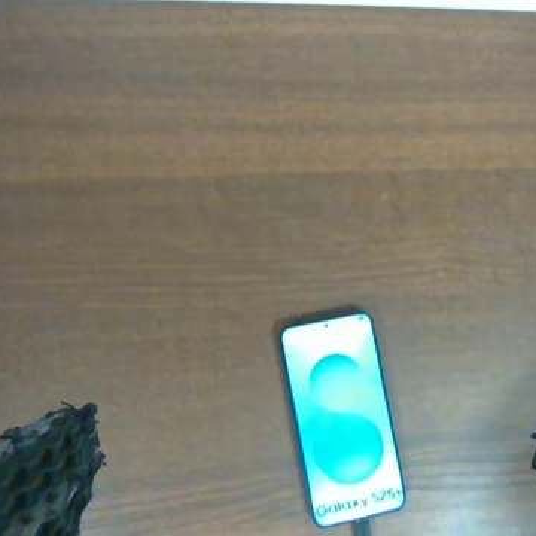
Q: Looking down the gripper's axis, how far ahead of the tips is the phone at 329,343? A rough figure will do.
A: About 25 cm.
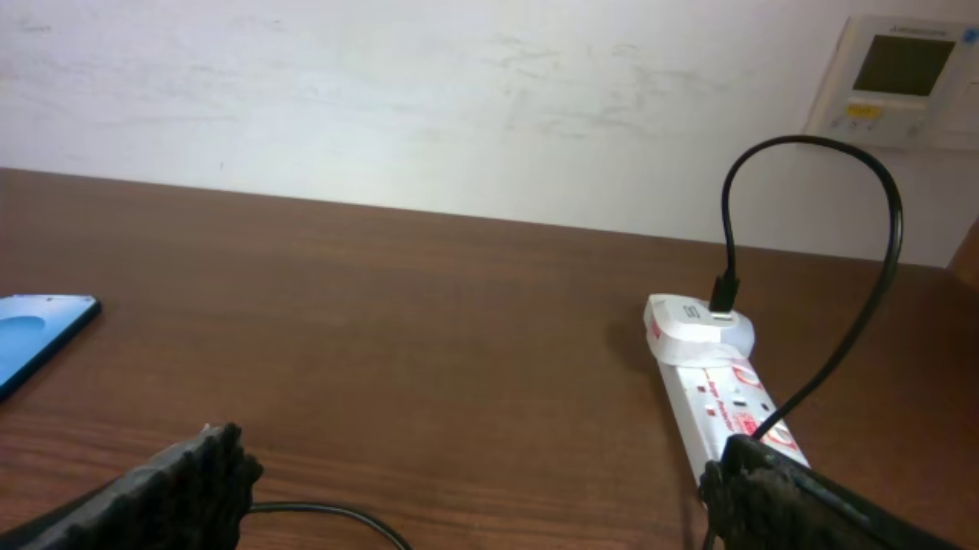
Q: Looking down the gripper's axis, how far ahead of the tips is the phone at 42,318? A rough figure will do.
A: About 25 cm.
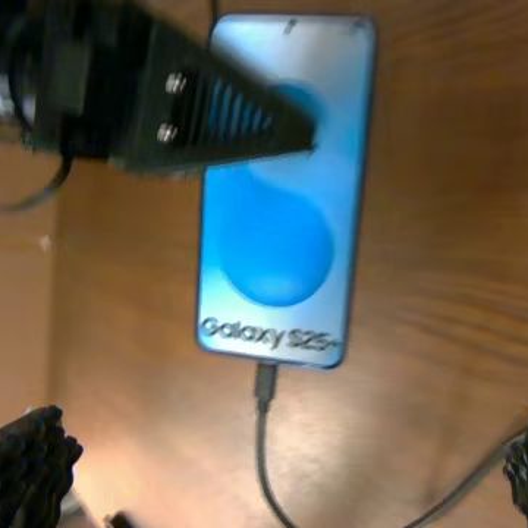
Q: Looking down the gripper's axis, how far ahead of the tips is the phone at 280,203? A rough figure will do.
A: About 14 cm.
